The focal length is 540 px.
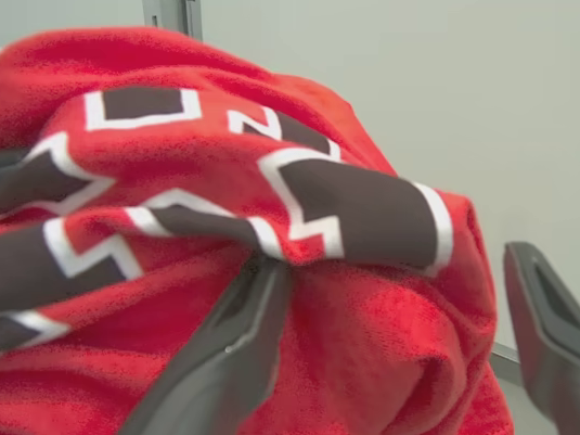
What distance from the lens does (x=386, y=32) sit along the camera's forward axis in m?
0.634

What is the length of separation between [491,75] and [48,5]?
0.494m

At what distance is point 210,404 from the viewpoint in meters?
0.074

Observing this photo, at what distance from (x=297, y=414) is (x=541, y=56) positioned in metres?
0.540

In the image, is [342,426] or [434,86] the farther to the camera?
[434,86]

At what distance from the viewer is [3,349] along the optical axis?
103mm

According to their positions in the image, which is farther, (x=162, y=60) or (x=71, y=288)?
(x=162, y=60)

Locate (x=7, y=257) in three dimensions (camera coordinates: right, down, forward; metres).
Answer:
(-0.049, 0.007, 0.102)

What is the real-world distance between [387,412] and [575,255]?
0.583m

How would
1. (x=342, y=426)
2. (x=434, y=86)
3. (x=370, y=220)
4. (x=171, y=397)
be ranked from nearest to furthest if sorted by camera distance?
(x=171, y=397) < (x=370, y=220) < (x=342, y=426) < (x=434, y=86)

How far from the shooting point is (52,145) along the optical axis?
106 millimetres

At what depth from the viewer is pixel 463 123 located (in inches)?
24.39

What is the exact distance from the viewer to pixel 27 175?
10.7cm

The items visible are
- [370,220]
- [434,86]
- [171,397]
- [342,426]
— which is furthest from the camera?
[434,86]

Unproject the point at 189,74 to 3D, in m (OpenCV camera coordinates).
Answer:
(-0.021, -0.031, 0.120)

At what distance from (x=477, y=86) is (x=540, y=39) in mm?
87

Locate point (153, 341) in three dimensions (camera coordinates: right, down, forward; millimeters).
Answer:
(-27, 25, 113)

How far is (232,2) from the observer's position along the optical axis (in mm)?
754

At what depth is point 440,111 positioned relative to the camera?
2.072 feet

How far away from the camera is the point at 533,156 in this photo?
58.2 centimetres

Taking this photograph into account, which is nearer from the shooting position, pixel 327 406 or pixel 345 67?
pixel 327 406

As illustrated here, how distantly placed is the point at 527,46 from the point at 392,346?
542mm

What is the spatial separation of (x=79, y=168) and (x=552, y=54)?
1.821ft
